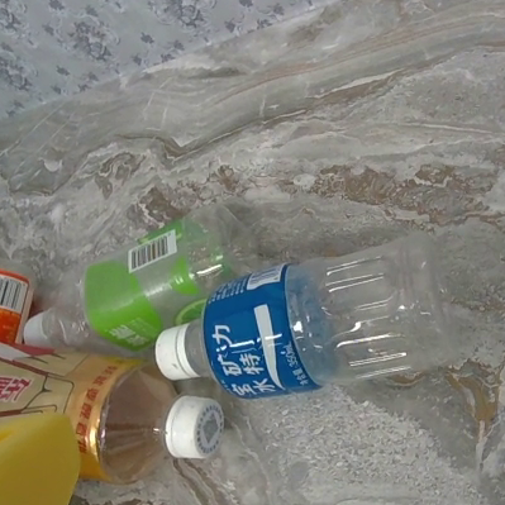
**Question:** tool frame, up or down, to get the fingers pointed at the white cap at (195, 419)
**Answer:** down

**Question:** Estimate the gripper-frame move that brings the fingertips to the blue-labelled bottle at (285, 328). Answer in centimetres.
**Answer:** 1.4 cm left, 6.1 cm down and 12.3 cm forward

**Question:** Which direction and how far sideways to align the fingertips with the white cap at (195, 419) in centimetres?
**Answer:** 6.0 cm left

